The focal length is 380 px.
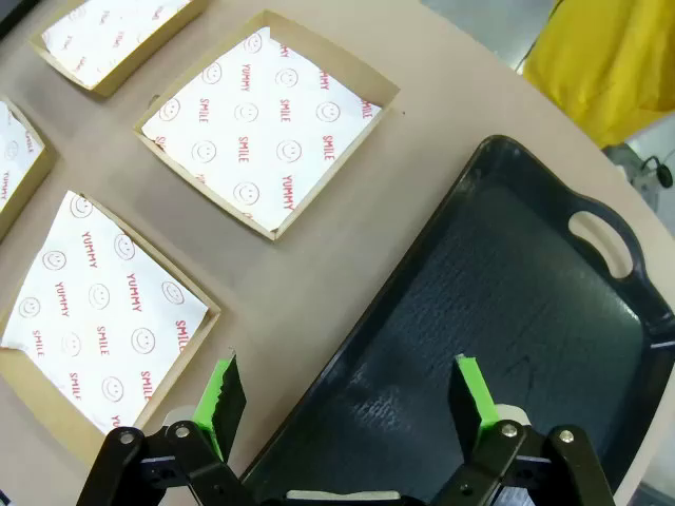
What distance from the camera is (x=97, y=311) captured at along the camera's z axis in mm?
225

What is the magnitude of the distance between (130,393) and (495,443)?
0.235 metres

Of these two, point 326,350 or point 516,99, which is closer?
point 326,350

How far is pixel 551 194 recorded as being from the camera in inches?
10.69

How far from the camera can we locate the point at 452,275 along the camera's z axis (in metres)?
0.261

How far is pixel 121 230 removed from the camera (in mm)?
221

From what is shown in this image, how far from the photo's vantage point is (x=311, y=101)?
27.0 centimetres

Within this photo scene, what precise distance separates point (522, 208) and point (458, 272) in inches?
3.22

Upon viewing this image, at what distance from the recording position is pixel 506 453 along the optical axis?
79mm

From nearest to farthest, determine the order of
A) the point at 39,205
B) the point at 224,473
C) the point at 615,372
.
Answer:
1. the point at 224,473
2. the point at 39,205
3. the point at 615,372

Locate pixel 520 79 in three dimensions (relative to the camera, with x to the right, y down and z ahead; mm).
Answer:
(176, -178, 312)

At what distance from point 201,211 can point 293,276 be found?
3.10 inches

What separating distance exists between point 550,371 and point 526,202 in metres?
0.136

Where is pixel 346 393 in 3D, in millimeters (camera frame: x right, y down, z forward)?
(5, 84, 239)

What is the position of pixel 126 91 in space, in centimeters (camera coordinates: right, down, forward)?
(-17.5, -14.2, 25.9)

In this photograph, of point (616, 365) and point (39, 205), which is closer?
point (39, 205)

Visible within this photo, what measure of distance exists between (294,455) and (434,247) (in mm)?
170

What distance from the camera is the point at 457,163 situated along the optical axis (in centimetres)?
28.4

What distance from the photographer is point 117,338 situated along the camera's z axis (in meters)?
0.227

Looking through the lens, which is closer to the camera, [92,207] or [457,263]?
[92,207]

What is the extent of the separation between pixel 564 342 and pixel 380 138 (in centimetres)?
21.8

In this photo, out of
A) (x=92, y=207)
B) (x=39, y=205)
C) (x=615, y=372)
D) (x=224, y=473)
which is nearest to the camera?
(x=224, y=473)

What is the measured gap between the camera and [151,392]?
0.748 ft
